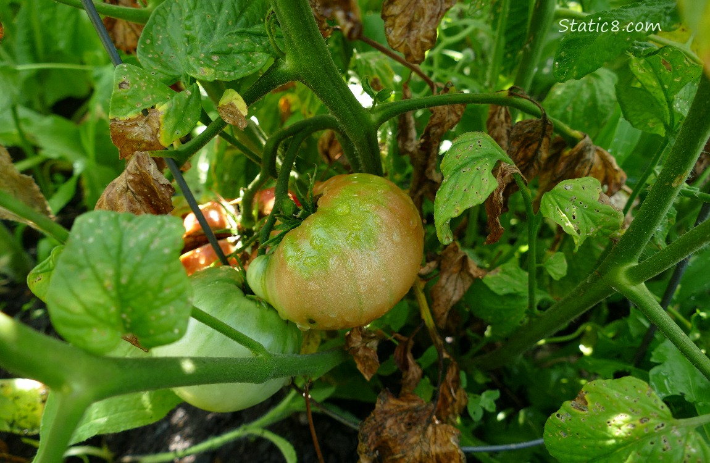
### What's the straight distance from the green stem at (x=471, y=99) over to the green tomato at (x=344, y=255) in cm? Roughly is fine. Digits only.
10

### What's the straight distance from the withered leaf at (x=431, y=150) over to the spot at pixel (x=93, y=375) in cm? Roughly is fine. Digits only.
22

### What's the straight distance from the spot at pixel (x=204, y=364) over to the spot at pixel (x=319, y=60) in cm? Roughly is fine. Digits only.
14

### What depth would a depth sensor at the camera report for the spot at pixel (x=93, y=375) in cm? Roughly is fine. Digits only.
19

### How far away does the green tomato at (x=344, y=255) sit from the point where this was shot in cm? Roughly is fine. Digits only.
29

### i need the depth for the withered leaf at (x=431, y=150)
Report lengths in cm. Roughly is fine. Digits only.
36

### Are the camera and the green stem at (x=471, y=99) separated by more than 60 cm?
No

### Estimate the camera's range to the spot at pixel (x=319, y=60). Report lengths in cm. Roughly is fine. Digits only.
28

